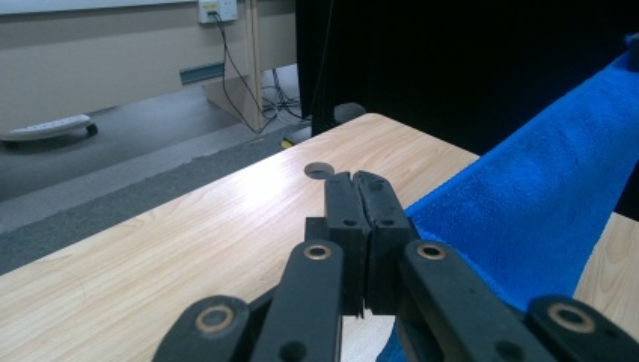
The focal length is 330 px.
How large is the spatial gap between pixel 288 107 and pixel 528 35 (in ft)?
4.187

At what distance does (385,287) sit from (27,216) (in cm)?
157.8

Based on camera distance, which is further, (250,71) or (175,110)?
(175,110)

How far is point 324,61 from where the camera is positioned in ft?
5.048

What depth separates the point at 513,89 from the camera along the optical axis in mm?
1167

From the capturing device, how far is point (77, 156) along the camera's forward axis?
1523 millimetres

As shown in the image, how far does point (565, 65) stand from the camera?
1.028 meters

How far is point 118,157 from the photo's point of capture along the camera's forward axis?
1.533 meters

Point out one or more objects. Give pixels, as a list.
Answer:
- cloth (528, 196)

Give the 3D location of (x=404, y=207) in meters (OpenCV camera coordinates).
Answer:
(0.120, 0.038, 0.466)

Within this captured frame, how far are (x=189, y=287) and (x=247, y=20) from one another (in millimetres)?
1445

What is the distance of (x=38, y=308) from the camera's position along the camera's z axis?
0.317 metres

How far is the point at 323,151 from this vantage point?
1.889 ft

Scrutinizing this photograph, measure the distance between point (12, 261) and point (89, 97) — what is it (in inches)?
24.43

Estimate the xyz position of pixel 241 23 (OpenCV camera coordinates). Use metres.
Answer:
(-0.362, -0.728, 1.505)

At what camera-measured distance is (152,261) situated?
0.369m

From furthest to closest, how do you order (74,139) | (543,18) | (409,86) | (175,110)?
(175,110) > (74,139) > (409,86) > (543,18)

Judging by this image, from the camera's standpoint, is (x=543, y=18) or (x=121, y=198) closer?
(x=543, y=18)
